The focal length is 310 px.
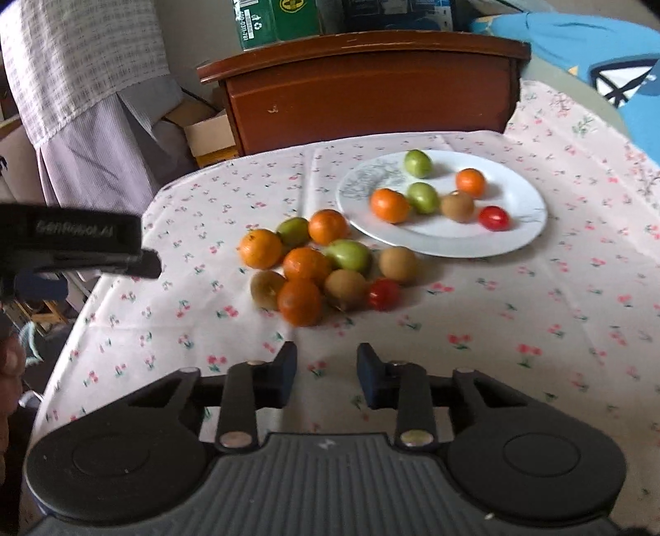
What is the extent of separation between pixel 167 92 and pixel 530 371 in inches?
30.78

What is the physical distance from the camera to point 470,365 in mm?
156

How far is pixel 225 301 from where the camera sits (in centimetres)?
23.0

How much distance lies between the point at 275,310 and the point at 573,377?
20.2cm

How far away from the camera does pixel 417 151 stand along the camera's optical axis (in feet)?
0.99

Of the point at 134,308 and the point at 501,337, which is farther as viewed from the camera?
the point at 134,308

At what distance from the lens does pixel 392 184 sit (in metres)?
0.31

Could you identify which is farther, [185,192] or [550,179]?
[185,192]

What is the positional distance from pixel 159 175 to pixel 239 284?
18.35 inches

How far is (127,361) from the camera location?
0.20 meters

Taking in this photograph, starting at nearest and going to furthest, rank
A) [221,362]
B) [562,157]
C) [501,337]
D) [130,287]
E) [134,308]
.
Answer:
[501,337] → [221,362] → [134,308] → [130,287] → [562,157]

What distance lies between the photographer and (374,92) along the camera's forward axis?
382 mm

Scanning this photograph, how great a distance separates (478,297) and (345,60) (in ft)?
1.18

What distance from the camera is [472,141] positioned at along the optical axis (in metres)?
0.39

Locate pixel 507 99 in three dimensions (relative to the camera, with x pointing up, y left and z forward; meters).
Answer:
(0.284, -0.287, 0.365)

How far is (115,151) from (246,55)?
335 millimetres

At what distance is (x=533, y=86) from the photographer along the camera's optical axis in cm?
30.4

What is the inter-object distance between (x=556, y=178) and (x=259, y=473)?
42.4 cm

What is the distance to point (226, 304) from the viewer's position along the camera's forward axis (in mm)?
227

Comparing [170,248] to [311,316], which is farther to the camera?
[170,248]

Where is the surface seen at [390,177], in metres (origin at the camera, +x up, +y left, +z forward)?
(0.112, -0.071, 0.323)

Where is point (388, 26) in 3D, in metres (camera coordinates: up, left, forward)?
(0.527, -0.130, 0.472)

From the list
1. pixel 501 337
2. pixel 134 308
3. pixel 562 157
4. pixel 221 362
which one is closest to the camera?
pixel 501 337
